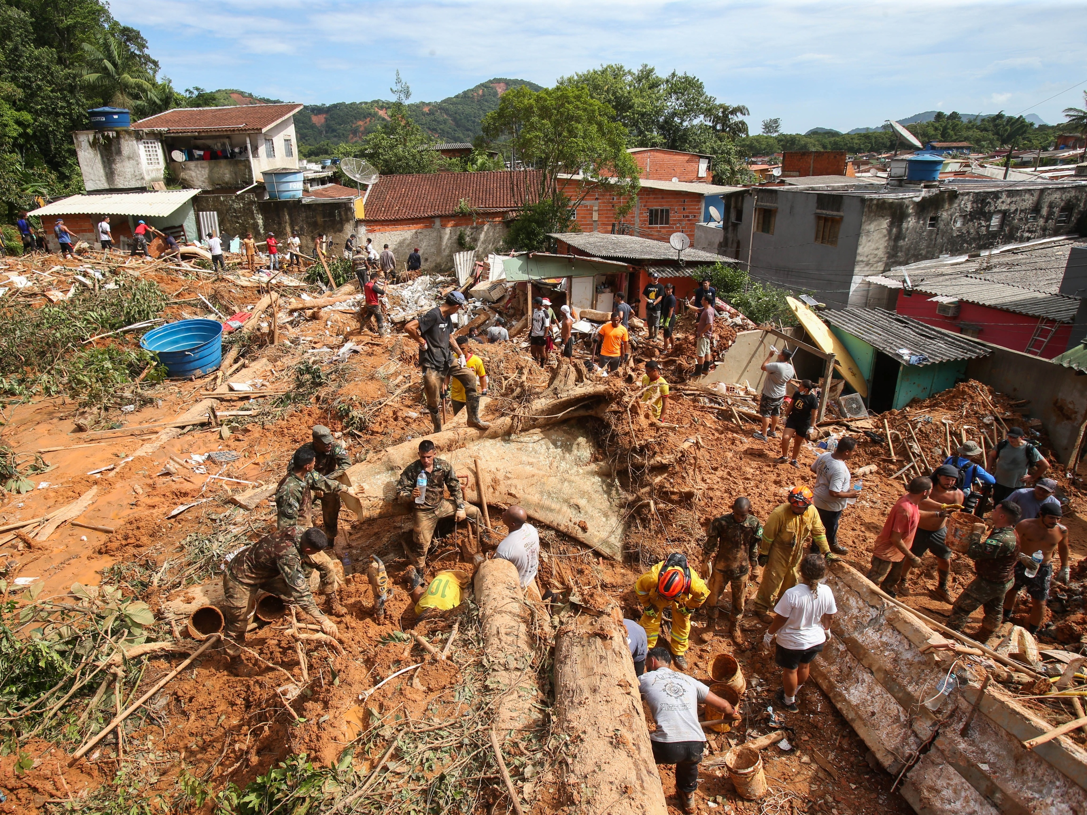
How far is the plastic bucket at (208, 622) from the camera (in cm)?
501.6
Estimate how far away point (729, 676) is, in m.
4.89
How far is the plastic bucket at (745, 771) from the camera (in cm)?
425.0
